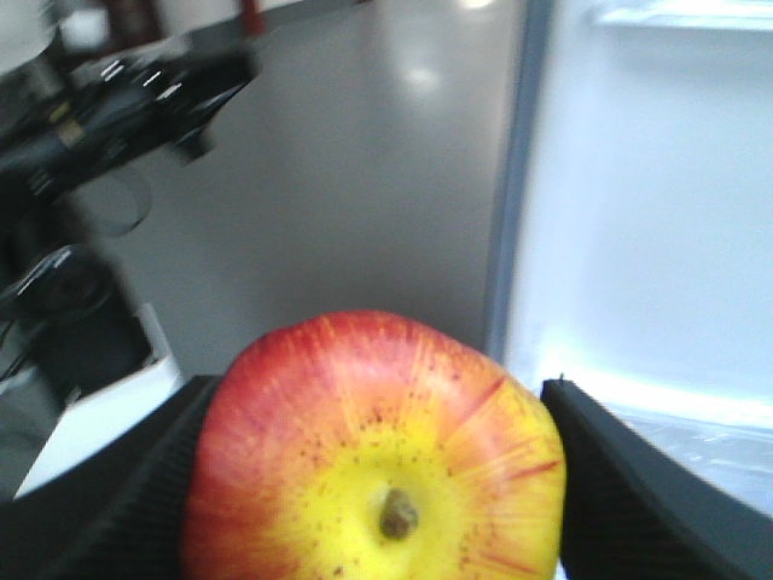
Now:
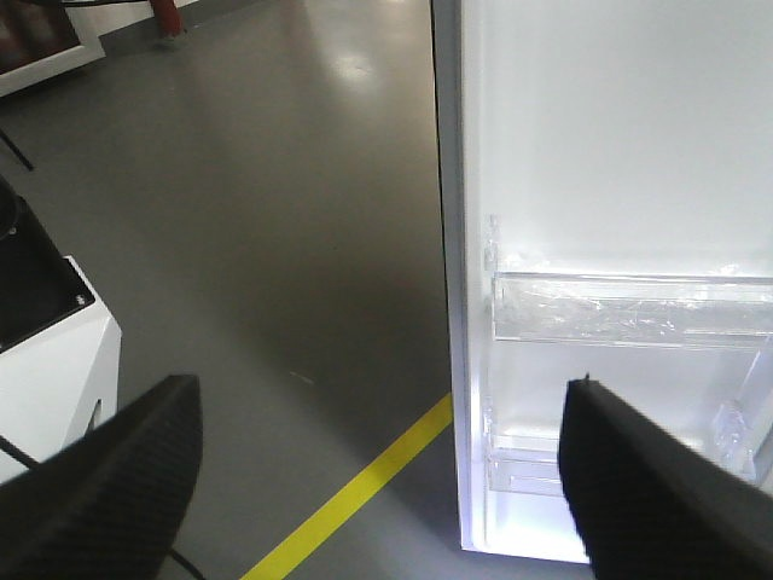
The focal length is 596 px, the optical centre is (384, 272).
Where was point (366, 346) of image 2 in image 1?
hidden
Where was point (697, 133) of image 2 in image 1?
[748, 269]
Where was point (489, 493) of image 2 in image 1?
hidden
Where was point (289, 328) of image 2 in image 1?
hidden
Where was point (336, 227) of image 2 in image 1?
[390, 248]
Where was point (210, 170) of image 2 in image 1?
[276, 177]
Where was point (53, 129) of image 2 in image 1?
hidden
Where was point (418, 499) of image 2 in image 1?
hidden
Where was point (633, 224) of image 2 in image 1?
[677, 338]
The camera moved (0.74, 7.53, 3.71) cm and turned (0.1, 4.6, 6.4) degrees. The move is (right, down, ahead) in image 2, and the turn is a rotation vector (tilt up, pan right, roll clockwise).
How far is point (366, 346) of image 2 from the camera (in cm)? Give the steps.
Match in image 1: hidden, so can't triangulate
Estimated depth ≈ 148.2 cm
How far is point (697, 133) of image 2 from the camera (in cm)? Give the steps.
Match in image 1: (748, 269)
Lens distortion: small
With the camera's turn undone = (748, 269) rotated by (-0.1, -4.6, -6.4) degrees = (683, 234)
Disparity in y = 234 - 133 = 101 px
Pixels from centre = 234 - 272 = -38 px
Depth = (focal length * move down - pixels from centre * move ahead) / disparity = (596 * 7.53 - (-38) * 3.71) / 101 = (4487.88 - (-140.98)) / 101 = 4628.86 / 101 = 45.8 cm
